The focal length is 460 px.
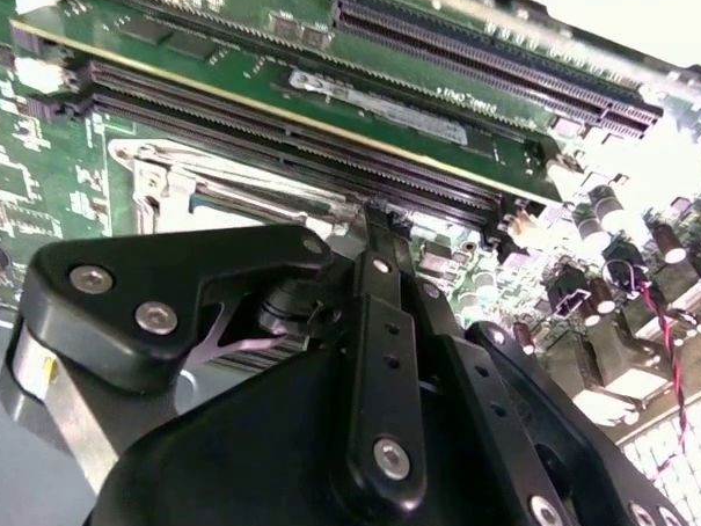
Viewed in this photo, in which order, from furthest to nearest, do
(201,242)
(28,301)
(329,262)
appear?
(329,262), (201,242), (28,301)

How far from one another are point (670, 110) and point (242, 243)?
12.2 cm

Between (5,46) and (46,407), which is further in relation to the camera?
(5,46)

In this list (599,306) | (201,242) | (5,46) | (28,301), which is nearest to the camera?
(28,301)

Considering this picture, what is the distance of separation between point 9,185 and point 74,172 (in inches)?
1.24

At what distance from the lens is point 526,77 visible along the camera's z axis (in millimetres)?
115

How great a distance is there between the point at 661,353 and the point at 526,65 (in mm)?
120

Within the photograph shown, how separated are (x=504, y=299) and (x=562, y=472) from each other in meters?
0.099

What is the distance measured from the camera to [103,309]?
67mm

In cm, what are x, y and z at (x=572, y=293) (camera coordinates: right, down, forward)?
(7.9, 1.1, 16.3)

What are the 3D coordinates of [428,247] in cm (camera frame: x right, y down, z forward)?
(2.8, -0.6, 16.7)

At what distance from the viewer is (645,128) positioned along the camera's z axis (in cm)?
12.1

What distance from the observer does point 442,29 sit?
0.365 ft

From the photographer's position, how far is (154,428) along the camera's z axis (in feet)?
0.219

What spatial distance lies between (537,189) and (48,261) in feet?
0.345

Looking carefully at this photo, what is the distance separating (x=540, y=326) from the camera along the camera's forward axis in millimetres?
190

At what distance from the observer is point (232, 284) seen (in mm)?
91

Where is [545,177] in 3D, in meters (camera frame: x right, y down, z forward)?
(0.051, -0.022, 0.121)

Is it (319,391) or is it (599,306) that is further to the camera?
(599,306)

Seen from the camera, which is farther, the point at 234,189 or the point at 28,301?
the point at 234,189

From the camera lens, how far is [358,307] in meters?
0.095

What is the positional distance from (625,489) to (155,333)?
0.084 meters

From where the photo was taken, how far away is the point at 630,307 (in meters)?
0.174
